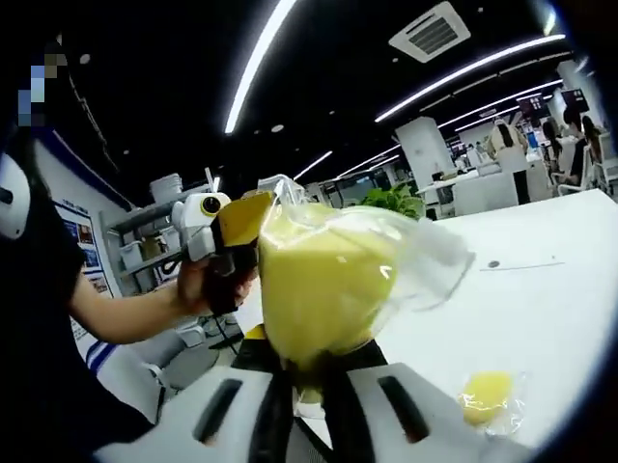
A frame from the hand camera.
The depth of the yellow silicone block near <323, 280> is 6.2 cm.
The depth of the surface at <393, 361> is 31.0 cm.
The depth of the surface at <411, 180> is 493.2 cm.
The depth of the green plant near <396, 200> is 73.3 cm.
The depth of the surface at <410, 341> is 33.8 cm.
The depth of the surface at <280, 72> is 201.4 cm.
